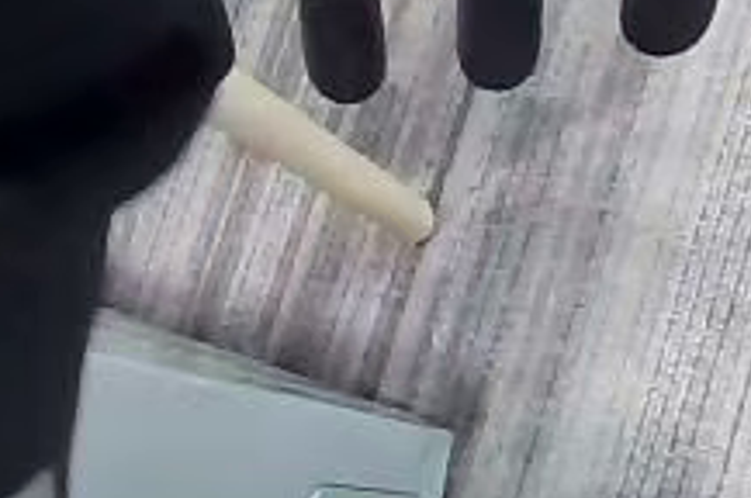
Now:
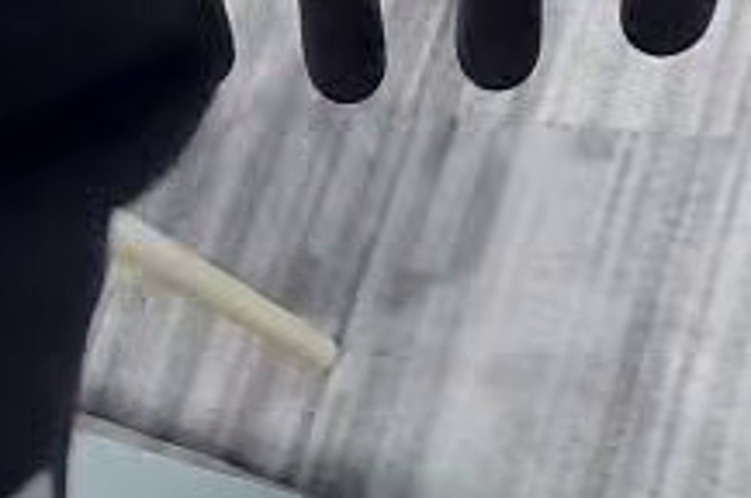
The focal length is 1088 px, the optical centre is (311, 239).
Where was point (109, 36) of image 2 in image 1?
on the gripper
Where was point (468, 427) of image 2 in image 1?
[639, 316]
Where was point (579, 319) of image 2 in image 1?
out of view
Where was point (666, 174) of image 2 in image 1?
out of view
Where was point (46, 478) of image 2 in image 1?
on the gripper
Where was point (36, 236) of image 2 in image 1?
on the gripper
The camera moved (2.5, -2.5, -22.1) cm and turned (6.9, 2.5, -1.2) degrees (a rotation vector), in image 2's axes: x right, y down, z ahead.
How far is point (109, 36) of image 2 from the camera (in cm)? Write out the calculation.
In image 1: it moves with the camera, so can't triangulate
Depth ≈ 6.0 cm
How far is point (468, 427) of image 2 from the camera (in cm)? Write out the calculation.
In image 1: (639, 316)
Lens distortion: small
Without the rotation = (639, 316) rotated by (-6.9, -2.5, 1.2) degrees = (590, 454)
Shift in x = 590 − 468 = 122 px
Pixels from centre = 590 − 311 = 279 px
Depth = (focal length × move right − pixels from centre × move ahead) / shift = (1088 × 2.5 − 279 × (-22.1)) / 122 = (2720 − (-6165.9)) / 122 = 8885.9 / 122 = 72.8 cm
